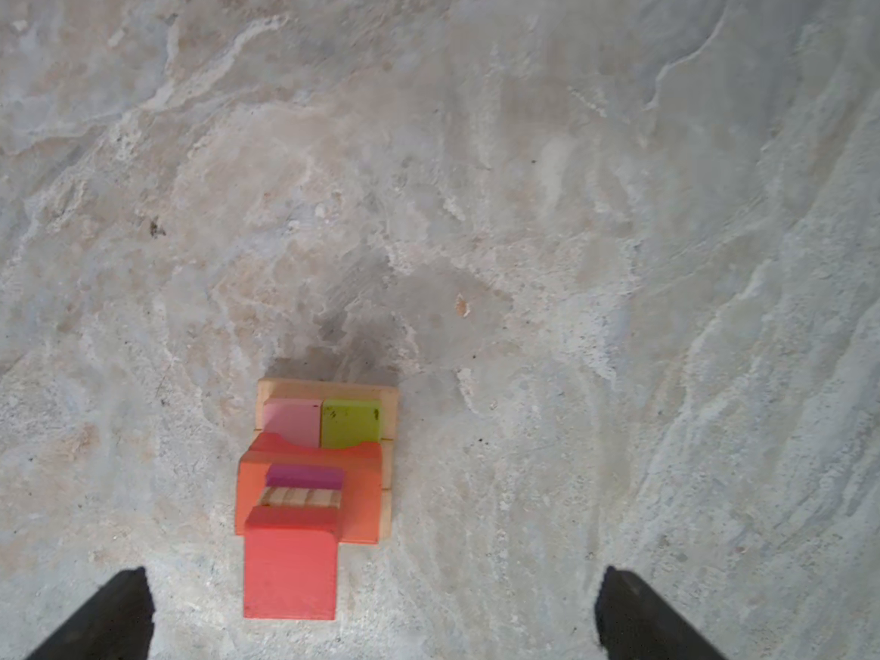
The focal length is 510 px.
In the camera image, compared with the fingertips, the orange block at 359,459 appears higher.
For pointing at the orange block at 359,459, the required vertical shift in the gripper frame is down.
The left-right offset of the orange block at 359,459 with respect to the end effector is 3 mm to the left.
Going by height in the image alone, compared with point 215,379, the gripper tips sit lower.
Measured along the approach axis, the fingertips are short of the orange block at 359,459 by 110 mm.
